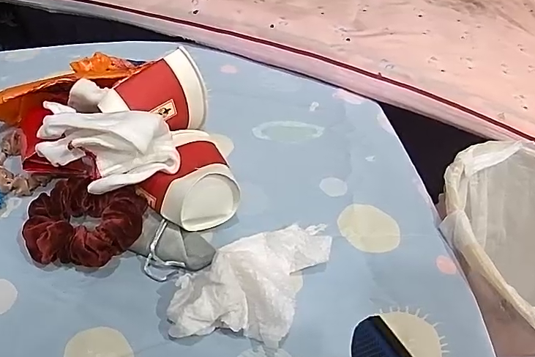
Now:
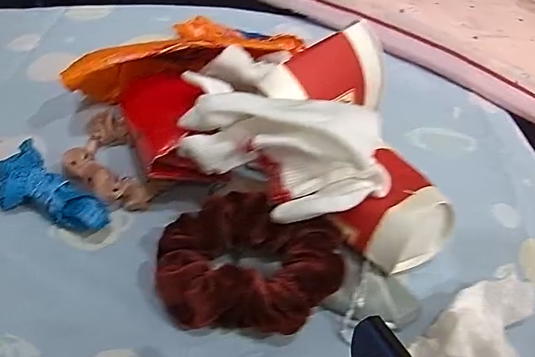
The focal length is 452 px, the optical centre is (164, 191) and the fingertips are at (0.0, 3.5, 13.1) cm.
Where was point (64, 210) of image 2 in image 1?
out of view
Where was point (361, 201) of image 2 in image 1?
[149, 177]
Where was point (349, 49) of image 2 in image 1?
[169, 70]
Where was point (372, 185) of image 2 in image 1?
[163, 166]
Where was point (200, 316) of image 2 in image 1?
[44, 254]
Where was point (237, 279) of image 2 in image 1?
[64, 230]
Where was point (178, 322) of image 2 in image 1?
[36, 261]
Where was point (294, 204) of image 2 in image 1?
[100, 180]
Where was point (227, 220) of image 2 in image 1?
[65, 195]
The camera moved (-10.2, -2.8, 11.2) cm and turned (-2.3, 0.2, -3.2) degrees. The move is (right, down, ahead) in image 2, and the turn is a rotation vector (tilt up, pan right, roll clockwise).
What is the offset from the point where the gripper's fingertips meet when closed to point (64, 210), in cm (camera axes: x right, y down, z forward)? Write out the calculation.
In image 1: out of view, so can't triangulate
Depth by eye ≈ 23.7 cm
Right of the camera ≈ -5.4 cm
Down from the camera ≈ 1.0 cm
From the fingertips = (right, down, depth) − fingertips = (-5.4, 1.0, 23.7) − (0.0, 3.5, 13.1) = (-5.4, -2.5, 10.6) cm
Would the fingertips close on that exact spot? no
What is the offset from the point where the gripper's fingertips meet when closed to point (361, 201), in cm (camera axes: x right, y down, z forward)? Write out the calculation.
In image 1: (149, 177)
Lens distortion: noticeable, but triangulation still works here
With the camera's turn undone = (149, 177) rotated by (2.3, -0.2, 3.2) degrees = (149, 158)
Shift in x = 149 − 361 = -212 px
Pixels from centre = 149 − 164 = -15 px
Depth = (focal length × move right − pixels from centre × move ahead) / shift = (452 × (-10.2) − (-15) × 11.2) / (-212) = (-4610.4 − (-168)) / (-212) = -4442.4 / (-212) = 21.0 cm
Right of the camera ≈ 9.7 cm
Down from the camera ≈ 0.5 cm
From the fingertips = (right, down, depth) − fingertips = (9.7, 0.5, 21.0) − (0.0, 3.5, 13.1) = (9.7, -3.0, 7.9) cm
Would the fingertips close on that exact spot? no
